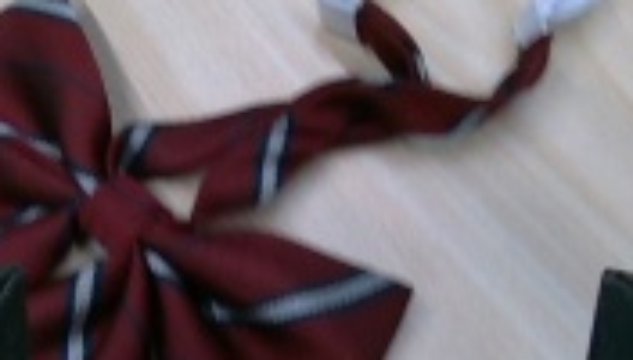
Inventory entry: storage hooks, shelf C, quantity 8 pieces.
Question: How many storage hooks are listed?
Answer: 8 pieces

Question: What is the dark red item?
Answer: A bow tie

Question: Depth reading at the striped bow @ [98, 214], in centimeters?
Answer: 16.7 cm

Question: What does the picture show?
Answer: A dark red bow tie with grey and navy stripes lies on a pale wooden surface, with dark gripper tips at the edges.

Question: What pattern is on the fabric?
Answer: Striped

